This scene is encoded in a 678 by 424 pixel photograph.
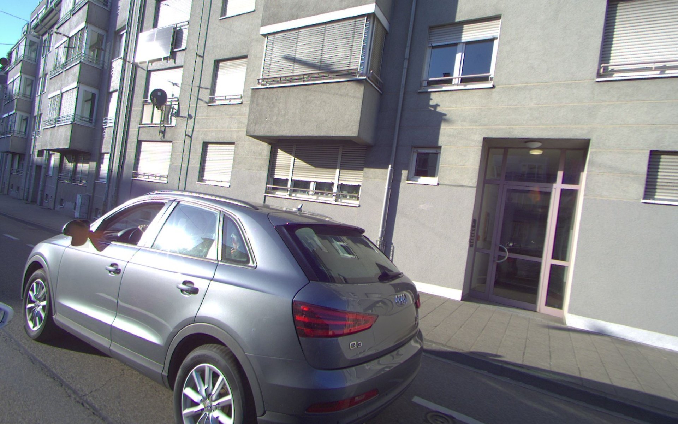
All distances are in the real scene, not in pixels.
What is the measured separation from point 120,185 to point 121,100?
11.6ft

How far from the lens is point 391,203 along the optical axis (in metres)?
8.23

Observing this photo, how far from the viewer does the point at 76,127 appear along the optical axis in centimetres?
1605

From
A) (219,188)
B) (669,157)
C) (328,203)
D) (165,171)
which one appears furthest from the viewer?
(165,171)

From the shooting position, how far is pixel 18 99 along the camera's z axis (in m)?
25.7

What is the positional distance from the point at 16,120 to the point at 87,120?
12998mm

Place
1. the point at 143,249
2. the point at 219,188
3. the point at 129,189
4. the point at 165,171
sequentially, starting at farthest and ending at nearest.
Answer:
the point at 129,189, the point at 165,171, the point at 219,188, the point at 143,249

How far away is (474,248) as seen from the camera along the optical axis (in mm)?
7769

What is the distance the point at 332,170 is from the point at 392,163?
1786mm

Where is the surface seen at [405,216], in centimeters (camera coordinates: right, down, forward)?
(150, -10, 803)

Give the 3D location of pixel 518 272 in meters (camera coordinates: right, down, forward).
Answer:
(6.08, 1.69, 11.89)

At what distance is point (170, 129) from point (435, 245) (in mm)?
10449

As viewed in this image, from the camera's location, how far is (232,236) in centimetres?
277

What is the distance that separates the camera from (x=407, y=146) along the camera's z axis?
8.14 meters

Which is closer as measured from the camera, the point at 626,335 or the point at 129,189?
the point at 626,335

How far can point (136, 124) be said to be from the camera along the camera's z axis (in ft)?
45.6

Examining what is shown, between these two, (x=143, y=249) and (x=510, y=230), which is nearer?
(x=143, y=249)

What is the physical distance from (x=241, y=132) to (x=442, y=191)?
21.6ft

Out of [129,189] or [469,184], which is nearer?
[469,184]

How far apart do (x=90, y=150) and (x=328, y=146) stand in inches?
540

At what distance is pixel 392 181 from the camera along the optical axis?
8174 mm

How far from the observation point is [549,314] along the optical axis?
715 centimetres

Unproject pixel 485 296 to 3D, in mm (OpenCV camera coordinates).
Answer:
(3229, 1616, 7761)
